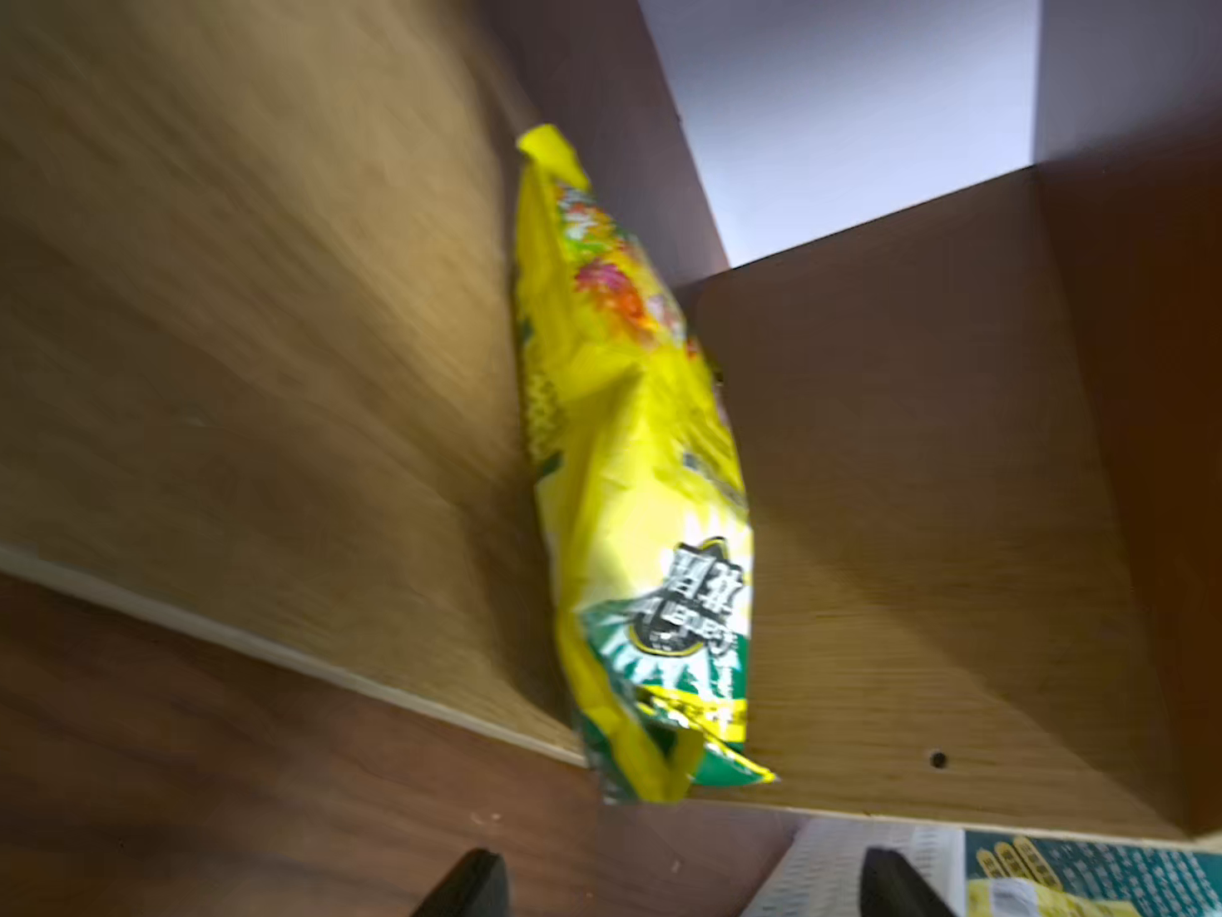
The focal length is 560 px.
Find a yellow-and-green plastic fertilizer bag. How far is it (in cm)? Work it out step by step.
Position in the image: (629, 438)
Edge pixels: (598, 206), (684, 794)
Size in pixels = sqrt((684 - 598)**2 + (794 - 206)**2) = 594 px
True size ~ 14.1 cm
Depth = focal length * true size / size in pixels = 560 * 14.1 / 594 = 13.3 cm
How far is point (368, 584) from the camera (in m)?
0.109
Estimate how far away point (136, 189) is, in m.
0.080
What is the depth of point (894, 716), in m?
0.178
